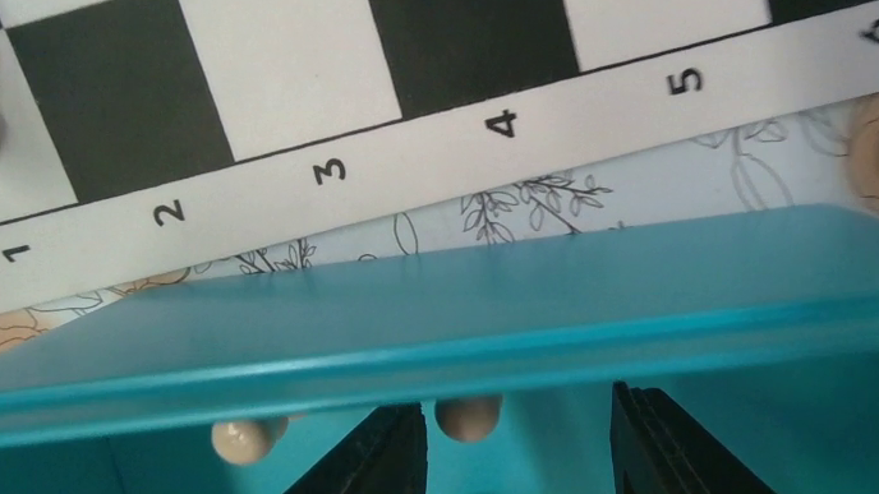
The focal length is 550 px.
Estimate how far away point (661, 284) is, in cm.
7.8
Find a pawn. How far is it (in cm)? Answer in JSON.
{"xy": [468, 418], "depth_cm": 9.6}
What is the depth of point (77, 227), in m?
0.119
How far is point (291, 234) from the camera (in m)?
0.117
